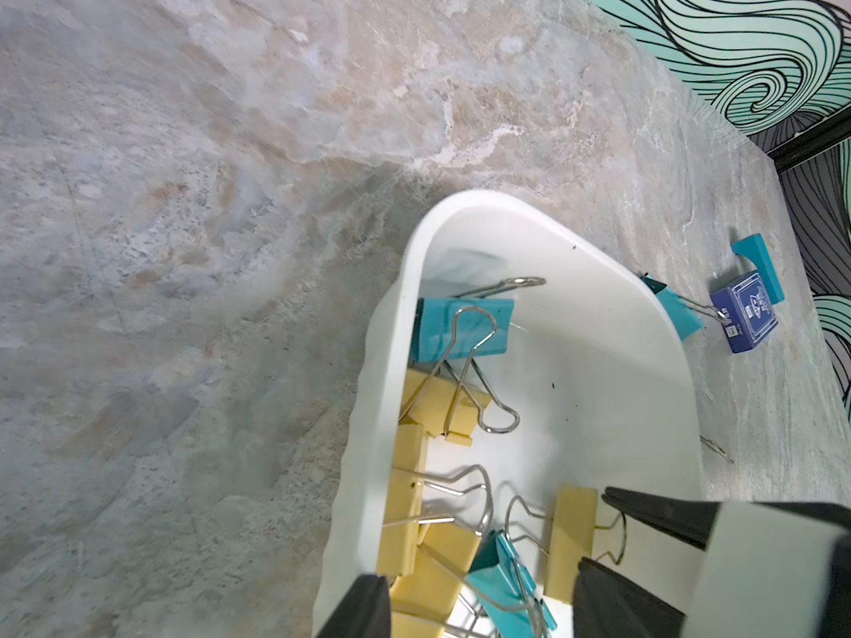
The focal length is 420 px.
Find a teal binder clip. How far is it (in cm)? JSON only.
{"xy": [497, 578], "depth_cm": 18.3}
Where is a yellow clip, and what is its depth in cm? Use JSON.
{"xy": [426, 591], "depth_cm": 16.0}
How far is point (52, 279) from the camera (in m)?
0.129
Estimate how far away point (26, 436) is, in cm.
11.8
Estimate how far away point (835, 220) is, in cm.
64.3
